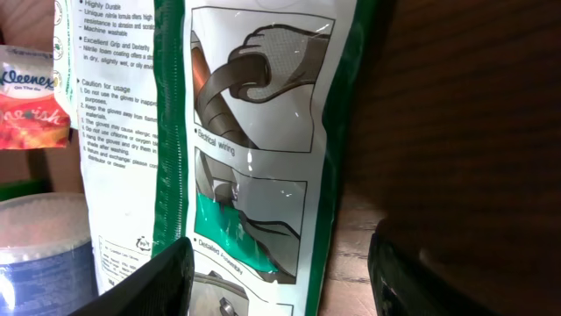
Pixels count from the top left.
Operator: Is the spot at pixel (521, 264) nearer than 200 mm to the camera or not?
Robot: Yes.
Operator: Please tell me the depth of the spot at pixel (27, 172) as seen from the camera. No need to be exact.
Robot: Looks like 308 mm.
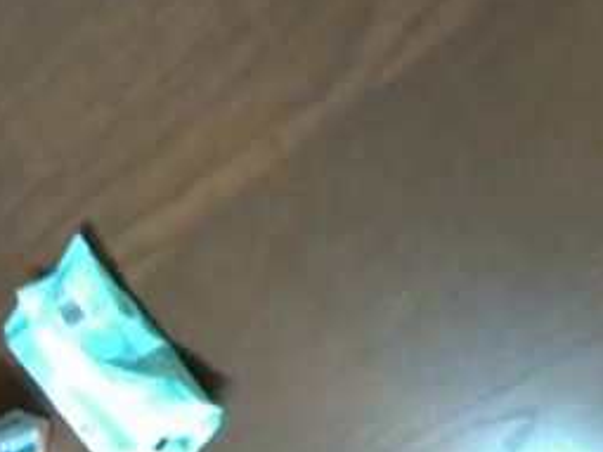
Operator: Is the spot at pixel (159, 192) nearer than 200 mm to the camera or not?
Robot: No.
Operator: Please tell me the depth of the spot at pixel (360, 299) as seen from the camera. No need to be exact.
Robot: Looks like 397 mm.
